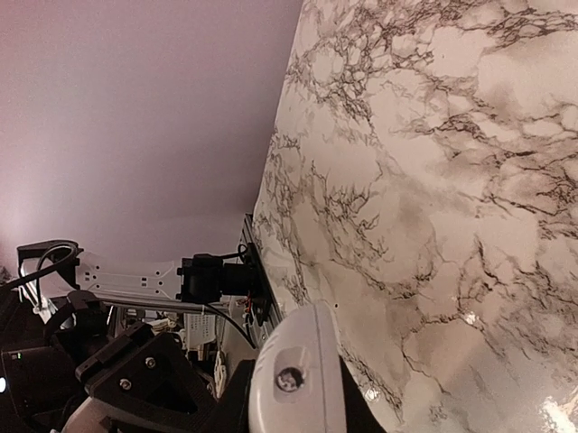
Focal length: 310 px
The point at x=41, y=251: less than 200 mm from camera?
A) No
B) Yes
A
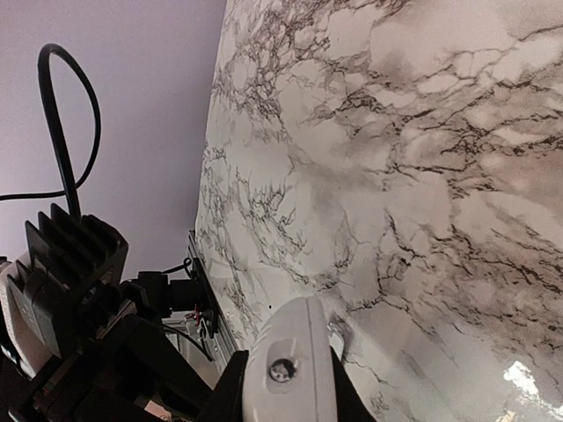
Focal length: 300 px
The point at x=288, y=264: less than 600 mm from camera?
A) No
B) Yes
B
